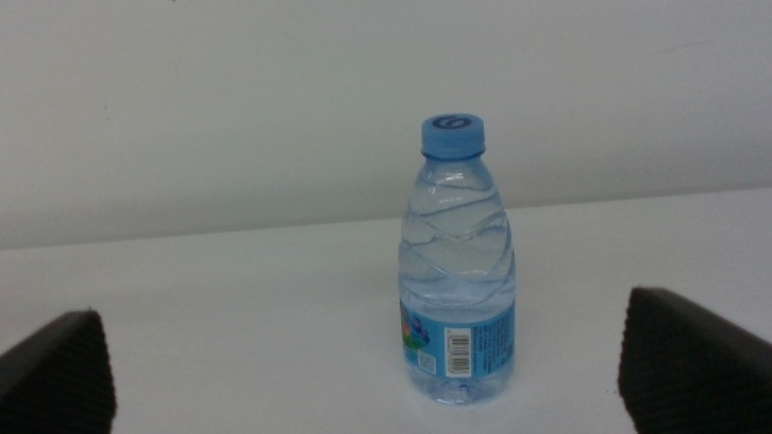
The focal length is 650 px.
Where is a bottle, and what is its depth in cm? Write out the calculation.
Pixel: (456, 272)
Edge pixels: (456, 115), (456, 404)
Size in the image = 404 - 115 = 289 px
Actual size ≈ 16.2 cm
Depth = focal length * actual size / size in the image = 650 * 16.2 / 289 = 36.4 cm
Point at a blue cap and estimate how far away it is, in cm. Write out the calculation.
Pixel: (451, 130)
Edge pixels: (422, 136), (483, 136)
Size in the image = 483 - 422 = 61 px
Actual size ≈ 2.9 cm
Depth = focal length * actual size / size in the image = 650 * 2.9 / 61 = 30.9 cm
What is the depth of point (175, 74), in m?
0.60
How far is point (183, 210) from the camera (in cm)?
66.2
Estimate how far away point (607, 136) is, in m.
0.62
